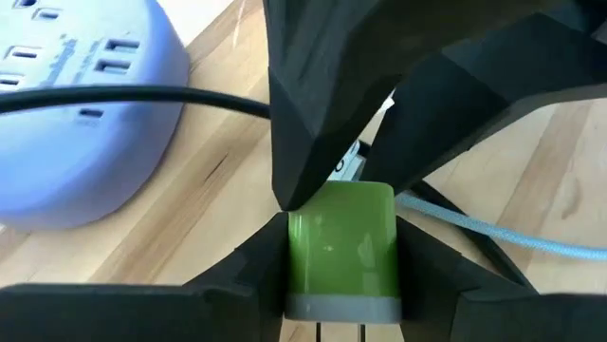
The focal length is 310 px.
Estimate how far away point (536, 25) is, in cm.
7.8
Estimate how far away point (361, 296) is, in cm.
8.1
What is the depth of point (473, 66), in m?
0.088
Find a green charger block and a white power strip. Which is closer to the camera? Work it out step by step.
Green charger block: at (342, 227), depth ≈ 8.7 cm
White power strip: at (81, 151), depth ≈ 10.7 cm
Compare the depths: 8.7 < 10.7
Closer: green charger block
